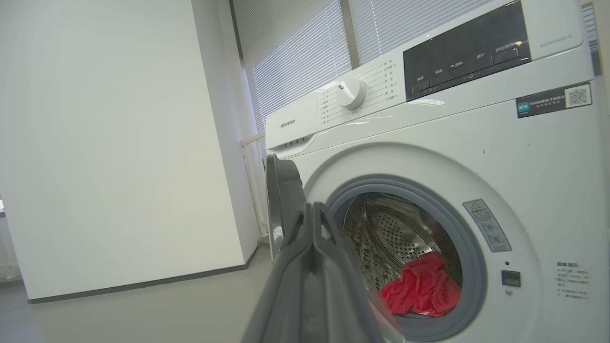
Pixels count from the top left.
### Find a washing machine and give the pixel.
[524, 157]

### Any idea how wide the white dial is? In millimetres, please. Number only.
57

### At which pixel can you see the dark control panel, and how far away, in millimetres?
[464, 52], 303 millimeters

